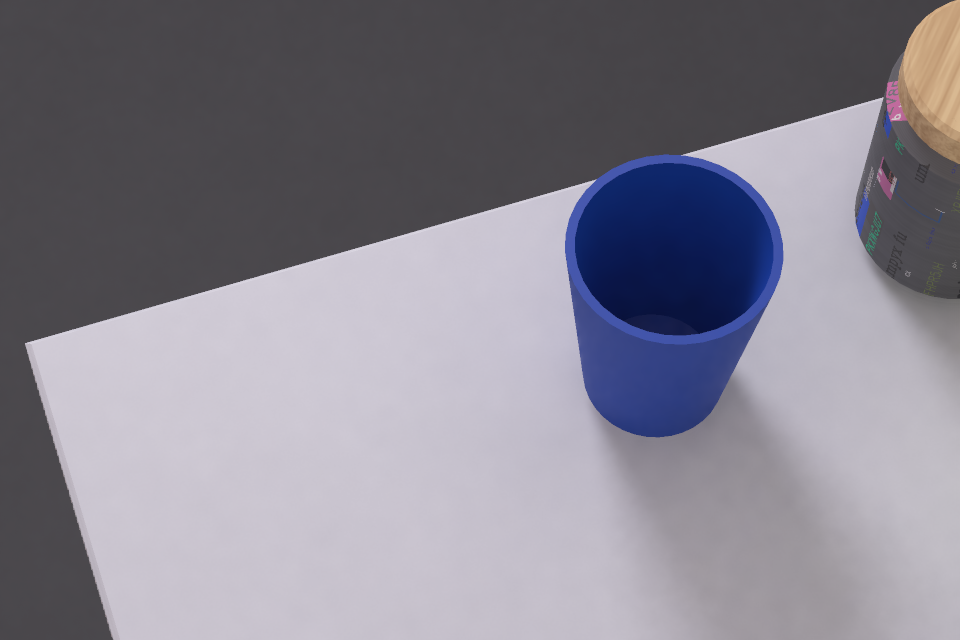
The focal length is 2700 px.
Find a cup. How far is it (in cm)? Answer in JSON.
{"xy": [667, 280], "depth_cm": 87.8}
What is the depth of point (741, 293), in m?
0.851
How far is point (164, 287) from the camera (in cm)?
170.7
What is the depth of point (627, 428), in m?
0.875
